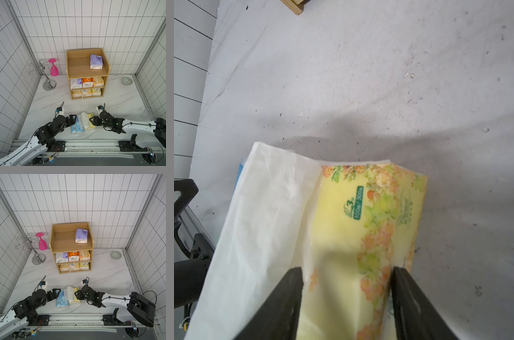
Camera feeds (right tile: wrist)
finger alignment to the yellow pack at (341, 223): Left: 4 millimetres, then up: 24 millimetres.
the yellow pack at (341, 223) forward separation from the jaw tips along the gripper's pointing direction: 10 millimetres.
